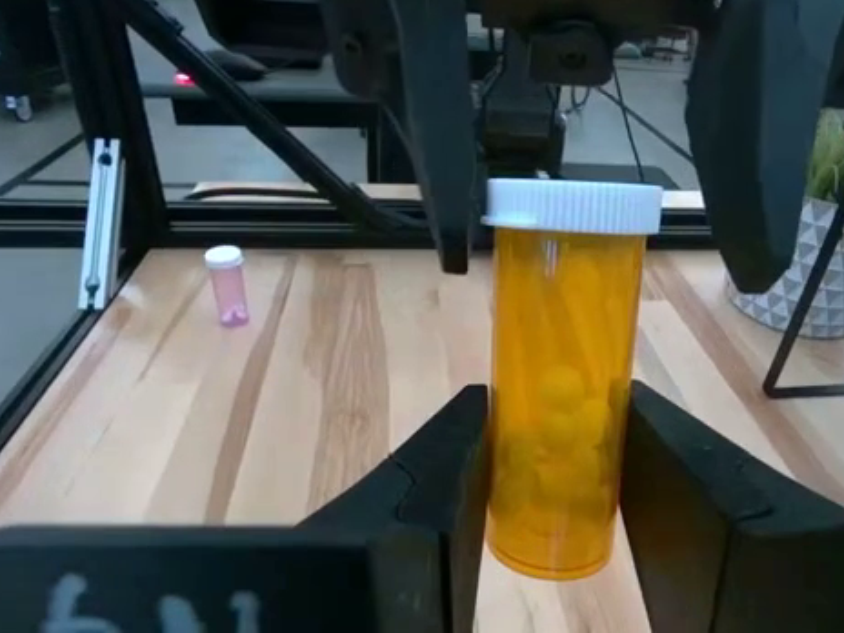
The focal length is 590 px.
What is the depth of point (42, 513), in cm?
32.0
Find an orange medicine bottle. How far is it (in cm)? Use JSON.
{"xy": [564, 406], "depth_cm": 8.7}
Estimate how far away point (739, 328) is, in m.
0.54
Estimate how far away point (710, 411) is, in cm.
43.5
